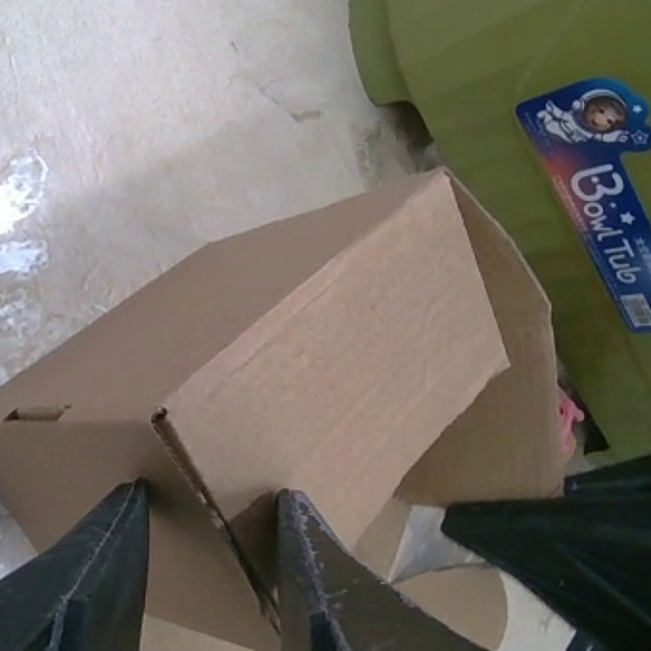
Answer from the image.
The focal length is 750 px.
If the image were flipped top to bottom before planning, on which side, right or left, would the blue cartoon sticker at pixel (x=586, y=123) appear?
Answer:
right
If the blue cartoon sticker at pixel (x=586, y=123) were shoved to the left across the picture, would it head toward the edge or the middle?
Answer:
the middle
